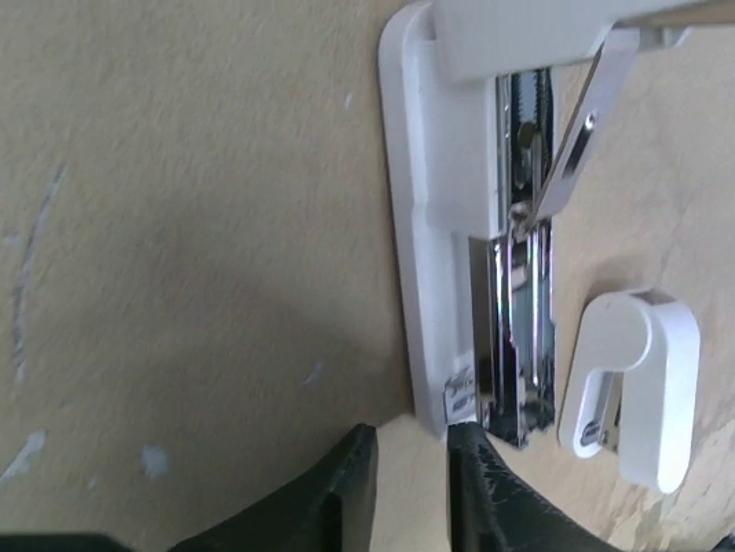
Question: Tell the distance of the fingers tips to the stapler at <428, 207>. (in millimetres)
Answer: roughly 57 mm

